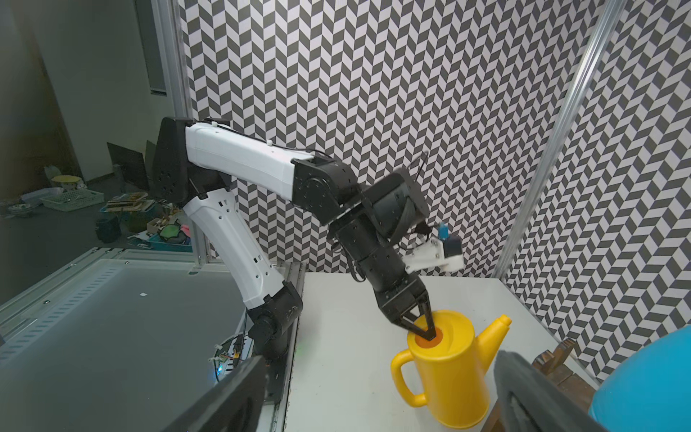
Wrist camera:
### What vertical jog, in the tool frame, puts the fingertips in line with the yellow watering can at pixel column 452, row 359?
It's 186 mm down in the gripper's frame.

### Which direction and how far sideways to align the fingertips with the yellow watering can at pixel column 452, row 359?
110 mm to the right, approximately.

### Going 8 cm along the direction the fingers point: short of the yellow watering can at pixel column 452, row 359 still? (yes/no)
Yes

